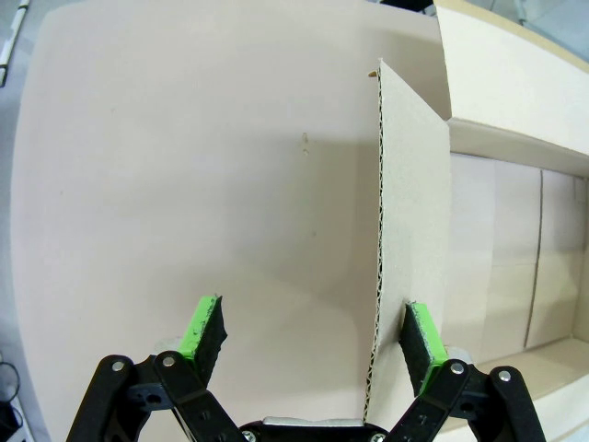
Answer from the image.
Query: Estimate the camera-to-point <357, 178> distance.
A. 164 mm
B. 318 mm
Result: B
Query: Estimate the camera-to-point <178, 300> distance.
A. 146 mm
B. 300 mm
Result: B
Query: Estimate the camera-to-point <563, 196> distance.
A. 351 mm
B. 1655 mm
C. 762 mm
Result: A
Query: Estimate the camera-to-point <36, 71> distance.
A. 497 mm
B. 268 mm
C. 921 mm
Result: B
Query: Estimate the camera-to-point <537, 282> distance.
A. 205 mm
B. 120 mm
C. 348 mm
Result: C
